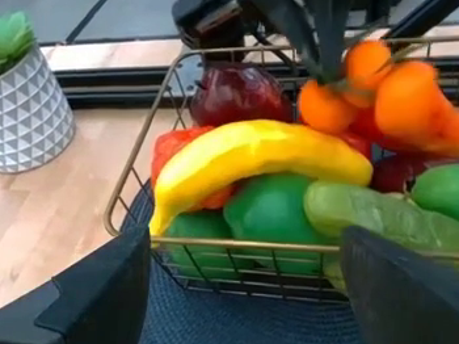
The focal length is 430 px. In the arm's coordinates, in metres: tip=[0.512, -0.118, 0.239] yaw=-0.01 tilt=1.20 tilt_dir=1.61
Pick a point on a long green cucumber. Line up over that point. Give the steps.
Long green cucumber: at (399, 223)
Where the gripper would land: below the picture
Error right in the picture ≈ 0.085 m
Error up in the picture ≈ 0.089 m
Picture right, in the arm's axes = (cos(yaw), sin(yaw)) = (cos(-0.01), sin(-0.01)) = (1.000, -0.010)
Picture up, in the arm's axes = (-sin(yaw), cos(yaw)) = (0.010, 1.000)
Move = error right × picture right + error up × picture up = 0.085 × (1.000, -0.010) + 0.089 × (0.010, 1.000) = (0.086, 0.088) m
Goal = tip + move = (0.512, -0.118) + (0.086, 0.088) = (0.598, -0.030) m
Length of the move = √(0.086² + 0.088²) = 0.123 m
Already lined up (within 0.02 m)? 0.123 ≥ 0.02, so no
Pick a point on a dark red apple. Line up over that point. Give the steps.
Dark red apple: at (236, 97)
Where the gripper would land: below the picture
Error right in the picture ≈ 0.002 m
Error up in the picture ≈ 0.232 m
Picture right, in the arm's axes = (cos(yaw), sin(yaw)) = (cos(-0.01), sin(-0.01)) = (1.000, -0.010)
Picture up, in the arm's axes = (-sin(yaw), cos(yaw)) = (0.010, 1.000)
Move = error right × picture right + error up × picture up = 0.002 × (1.000, -0.010) + 0.232 × (0.010, 1.000) = (0.004, 0.232) m
Goal = tip + move = (0.512, -0.118) + (0.004, 0.232) = (0.516, 0.114) m
Length of the move = √(0.004² + 0.232²) = 0.232 m
Already lined up (within 0.02 m)? 0.232 ≥ 0.02, so no
